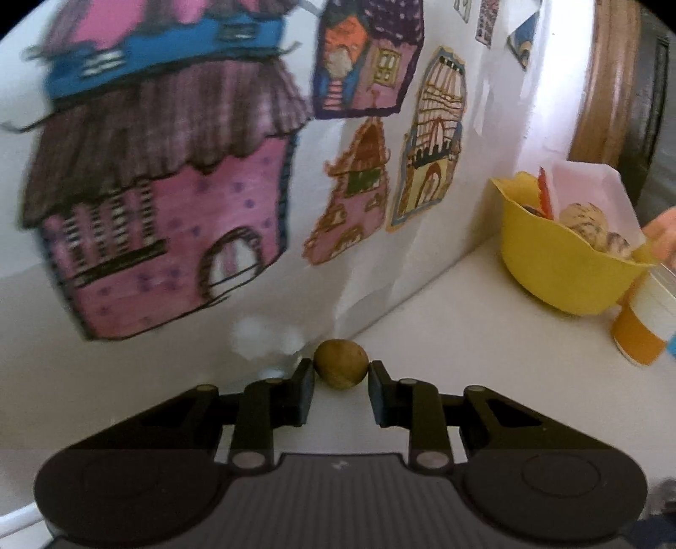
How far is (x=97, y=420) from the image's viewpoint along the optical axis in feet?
0.249

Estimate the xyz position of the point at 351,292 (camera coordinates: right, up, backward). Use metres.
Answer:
(0.006, 0.000, -0.160)

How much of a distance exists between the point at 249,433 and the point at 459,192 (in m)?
0.226

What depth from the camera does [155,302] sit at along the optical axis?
0.263 feet

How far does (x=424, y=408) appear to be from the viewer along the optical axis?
8.6 centimetres

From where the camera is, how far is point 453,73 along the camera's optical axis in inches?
5.29

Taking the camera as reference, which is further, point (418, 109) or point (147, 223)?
point (418, 109)

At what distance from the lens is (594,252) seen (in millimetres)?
196

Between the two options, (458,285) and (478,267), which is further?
(478,267)

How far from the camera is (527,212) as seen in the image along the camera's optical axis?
0.239 m

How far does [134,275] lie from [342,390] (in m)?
0.132

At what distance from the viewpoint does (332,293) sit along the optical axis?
0.142 m

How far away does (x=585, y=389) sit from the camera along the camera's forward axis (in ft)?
0.644

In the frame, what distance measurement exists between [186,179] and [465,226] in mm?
289

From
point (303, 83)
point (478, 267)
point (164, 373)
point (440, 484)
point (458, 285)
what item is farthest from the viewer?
point (478, 267)

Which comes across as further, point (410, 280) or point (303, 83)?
point (410, 280)

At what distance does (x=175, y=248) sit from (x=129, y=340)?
32 mm

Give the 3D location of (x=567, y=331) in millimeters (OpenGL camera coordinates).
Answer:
(232, -41, -258)

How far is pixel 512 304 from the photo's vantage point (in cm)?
27.8

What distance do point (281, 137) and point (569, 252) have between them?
25.6cm

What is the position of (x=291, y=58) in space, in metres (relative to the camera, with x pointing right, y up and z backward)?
(-0.013, 0.061, -0.064)

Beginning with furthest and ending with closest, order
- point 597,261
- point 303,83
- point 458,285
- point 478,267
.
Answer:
point 478,267 > point 458,285 > point 597,261 > point 303,83

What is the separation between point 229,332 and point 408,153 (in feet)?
0.359
